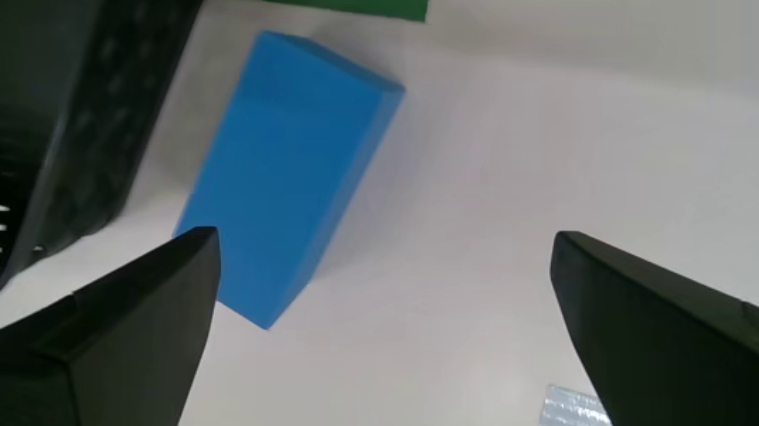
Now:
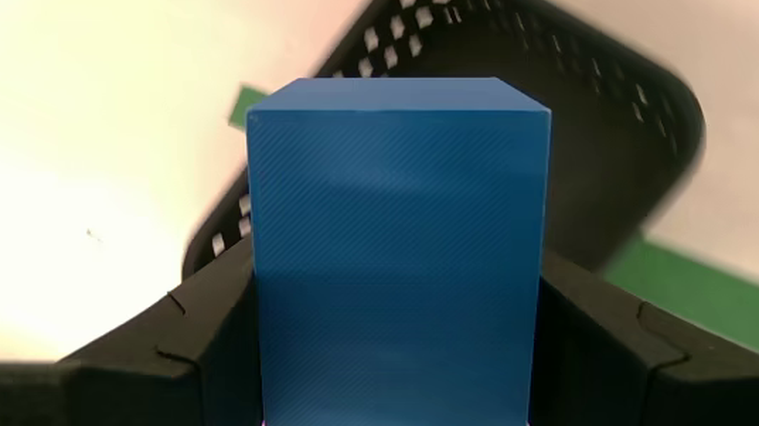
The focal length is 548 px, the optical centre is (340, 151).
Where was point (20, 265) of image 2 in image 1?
out of view
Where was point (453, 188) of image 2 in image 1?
moved
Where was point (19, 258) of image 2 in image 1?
out of view
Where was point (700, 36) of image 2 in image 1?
out of view
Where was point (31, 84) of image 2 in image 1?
out of view
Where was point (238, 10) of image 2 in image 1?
out of view
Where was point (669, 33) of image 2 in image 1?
out of view
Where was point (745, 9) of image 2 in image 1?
out of view
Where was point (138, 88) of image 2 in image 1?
out of view
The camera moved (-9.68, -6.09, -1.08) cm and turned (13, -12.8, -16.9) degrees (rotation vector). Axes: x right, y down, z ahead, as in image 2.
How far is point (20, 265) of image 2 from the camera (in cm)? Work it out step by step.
In image 1: out of view, so can't triangulate
Depth by eye ≈ 41.3 cm
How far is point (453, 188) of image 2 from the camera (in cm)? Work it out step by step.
In image 1: it moved, so can't triangulate
Depth by eye ≈ 7.4 cm
